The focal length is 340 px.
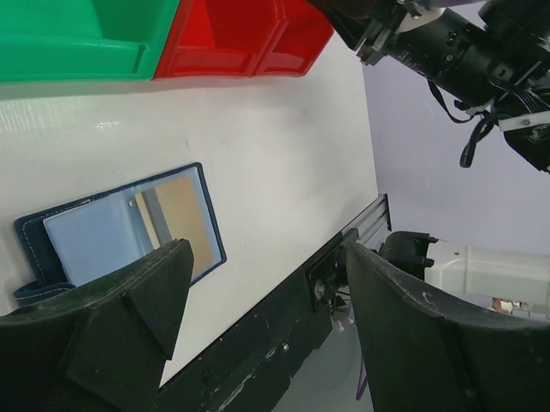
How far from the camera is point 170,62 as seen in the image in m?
0.243

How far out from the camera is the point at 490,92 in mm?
289

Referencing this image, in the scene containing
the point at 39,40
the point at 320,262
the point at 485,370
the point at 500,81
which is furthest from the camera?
the point at 320,262

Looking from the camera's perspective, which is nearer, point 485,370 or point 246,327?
point 485,370

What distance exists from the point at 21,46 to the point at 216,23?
207 millimetres

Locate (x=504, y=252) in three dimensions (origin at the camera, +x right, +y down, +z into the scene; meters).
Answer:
(0.292, 0.056, 0.432)

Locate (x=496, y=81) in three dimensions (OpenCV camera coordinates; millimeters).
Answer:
(182, -107, 278)

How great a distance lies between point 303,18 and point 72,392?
1.421 ft

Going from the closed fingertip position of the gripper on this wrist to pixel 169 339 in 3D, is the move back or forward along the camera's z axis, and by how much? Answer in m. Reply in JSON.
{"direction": "back", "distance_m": 0.029}

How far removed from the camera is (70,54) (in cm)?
18.6

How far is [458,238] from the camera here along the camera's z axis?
0.744m

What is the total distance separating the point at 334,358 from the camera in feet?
1.803

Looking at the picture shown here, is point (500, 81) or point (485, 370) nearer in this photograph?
point (485, 370)

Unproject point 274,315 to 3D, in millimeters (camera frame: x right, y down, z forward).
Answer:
(-5, 131, 416)

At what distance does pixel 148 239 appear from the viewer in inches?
10.40

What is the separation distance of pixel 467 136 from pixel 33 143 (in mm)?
713

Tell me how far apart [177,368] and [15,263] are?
16.0 cm

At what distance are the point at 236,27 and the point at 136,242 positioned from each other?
0.223 metres

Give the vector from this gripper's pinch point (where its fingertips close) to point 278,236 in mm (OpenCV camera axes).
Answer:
(4, 18, 280)

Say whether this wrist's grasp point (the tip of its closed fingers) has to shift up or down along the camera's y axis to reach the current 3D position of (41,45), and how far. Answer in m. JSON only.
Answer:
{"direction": "up", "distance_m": 0.101}

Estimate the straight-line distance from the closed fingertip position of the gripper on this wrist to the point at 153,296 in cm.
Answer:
5.8

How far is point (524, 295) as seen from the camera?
1.335ft

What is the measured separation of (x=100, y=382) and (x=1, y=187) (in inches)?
6.93

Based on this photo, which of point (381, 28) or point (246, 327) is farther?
point (246, 327)

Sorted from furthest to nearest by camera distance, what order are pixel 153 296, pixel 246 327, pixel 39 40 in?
pixel 246 327
pixel 39 40
pixel 153 296

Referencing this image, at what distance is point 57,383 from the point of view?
0.212ft

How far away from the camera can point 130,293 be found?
0.089 m
